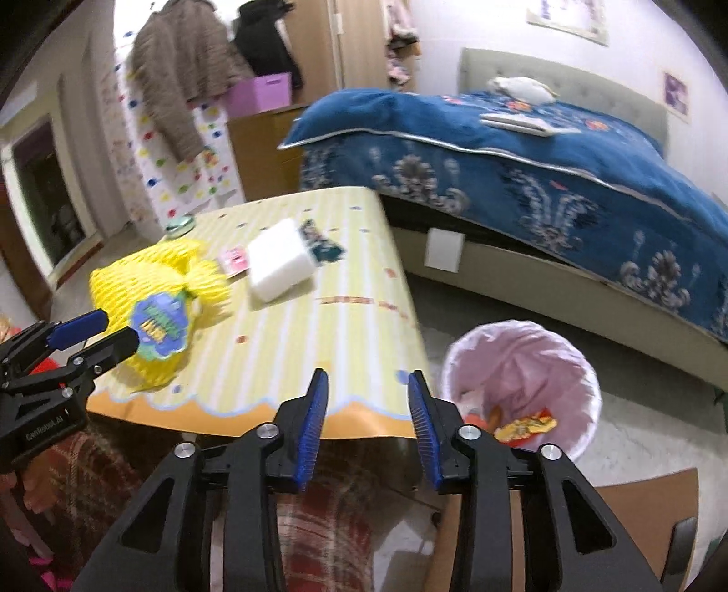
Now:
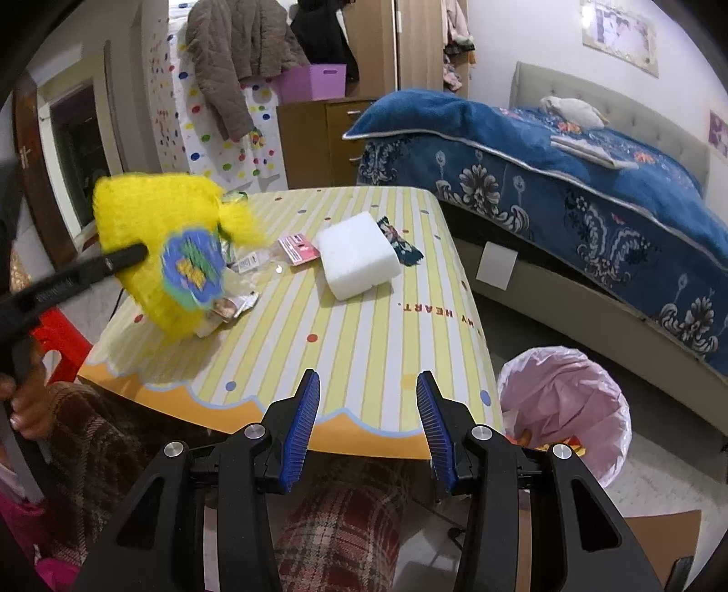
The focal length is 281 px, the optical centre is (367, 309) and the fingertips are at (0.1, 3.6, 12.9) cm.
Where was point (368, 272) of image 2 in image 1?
[284, 273]
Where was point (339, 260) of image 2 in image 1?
[262, 266]
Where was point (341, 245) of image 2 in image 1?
[264, 253]
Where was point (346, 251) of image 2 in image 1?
[268, 257]
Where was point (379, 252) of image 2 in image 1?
[294, 254]
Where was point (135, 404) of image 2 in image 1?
[109, 418]
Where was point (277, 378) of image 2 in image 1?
[212, 378]
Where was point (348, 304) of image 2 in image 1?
[274, 305]
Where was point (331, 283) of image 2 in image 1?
[256, 288]
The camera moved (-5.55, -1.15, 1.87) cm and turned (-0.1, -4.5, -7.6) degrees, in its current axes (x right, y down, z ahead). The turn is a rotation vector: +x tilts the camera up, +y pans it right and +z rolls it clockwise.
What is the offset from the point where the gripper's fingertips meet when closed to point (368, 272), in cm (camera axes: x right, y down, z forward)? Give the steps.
Same point in image 1: (284, 273)
Lens distortion: small
With the camera's turn undone = (284, 273) rotated by (0.1, 4.5, 7.6) degrees = (313, 264)
Parallax in x = 313 - 368 = -55 px
Pixels from centre = 313 - 367 = -54 px
Depth = (focal length * move right - pixels from centre * move ahead) / parallax = (281 * (-5.55) - (-54) * 1.87) / (-55) = (-1559.55 - (-100.98)) / (-55) = -1458.57 / (-55) = 26.5 cm
Right of the camera = (x - centre x) * depth / focal length = (368 - 367) * 26.5 / 281 = 0.1 cm
Down from the camera = (y - centre y) * depth / focal length = (272 - 309) * 26.5 / 281 = -3.5 cm
Offset = (right, down, depth) - fingertips = (0.1, -3.5, 26.5) - (0.1, 3.6, 12.9) = (0.0, -7.1, 13.6) cm
If I closed now, would that point be between the fingertips? no
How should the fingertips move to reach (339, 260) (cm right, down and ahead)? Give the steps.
Same point in image 1: (262, 266)
Lens distortion: too large to triangulate
Depth ~ 26.8 cm
Right of the camera = (x - centre x) * depth / focal length = (339 - 367) * 26.8 / 281 = -2.7 cm
Down from the camera = (y - centre y) * depth / focal length = (260 - 309) * 26.8 / 281 = -4.7 cm
Offset = (right, down, depth) - fingertips = (-2.7, -4.7, 26.8) - (0.1, 3.6, 12.9) = (-2.8, -8.3, 13.9) cm
If I closed now, would that point be between the fingertips? no
